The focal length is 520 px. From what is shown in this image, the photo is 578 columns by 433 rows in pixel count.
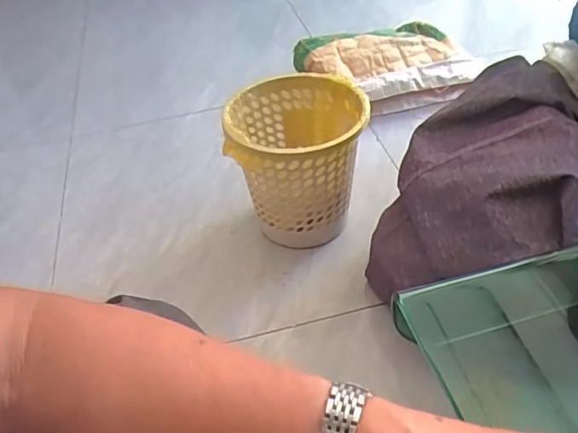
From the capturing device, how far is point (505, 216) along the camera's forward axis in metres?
0.667

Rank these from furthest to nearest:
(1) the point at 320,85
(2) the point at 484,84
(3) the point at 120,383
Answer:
(1) the point at 320,85, (2) the point at 484,84, (3) the point at 120,383

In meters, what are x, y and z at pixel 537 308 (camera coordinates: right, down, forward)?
(0.236, 0.088, 0.493)

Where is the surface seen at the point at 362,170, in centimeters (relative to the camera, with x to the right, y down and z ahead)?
(17.9, -11.1, 125.7)

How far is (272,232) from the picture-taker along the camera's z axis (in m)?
1.041

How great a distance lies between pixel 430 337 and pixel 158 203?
848 mm

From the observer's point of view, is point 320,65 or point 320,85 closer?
point 320,85

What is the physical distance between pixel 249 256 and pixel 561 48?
69.5cm

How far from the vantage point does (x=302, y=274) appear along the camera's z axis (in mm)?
1013

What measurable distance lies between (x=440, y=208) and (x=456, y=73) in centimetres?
83.2

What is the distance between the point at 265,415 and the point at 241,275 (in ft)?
2.654

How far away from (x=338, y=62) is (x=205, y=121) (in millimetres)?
383

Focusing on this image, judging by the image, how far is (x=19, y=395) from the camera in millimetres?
268

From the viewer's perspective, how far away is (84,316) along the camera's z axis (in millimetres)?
282

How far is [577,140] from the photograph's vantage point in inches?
28.29

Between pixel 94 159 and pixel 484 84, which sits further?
pixel 94 159

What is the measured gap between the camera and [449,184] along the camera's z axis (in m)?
0.752

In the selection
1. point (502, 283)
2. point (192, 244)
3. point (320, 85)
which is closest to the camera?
point (502, 283)

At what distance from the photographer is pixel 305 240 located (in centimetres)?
104.0

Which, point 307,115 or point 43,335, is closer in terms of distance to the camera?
point 43,335

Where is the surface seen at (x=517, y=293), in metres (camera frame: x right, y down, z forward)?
(0.214, 0.072, 0.484)

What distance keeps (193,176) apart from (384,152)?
1.581 ft

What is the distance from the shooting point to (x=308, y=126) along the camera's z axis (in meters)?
1.109
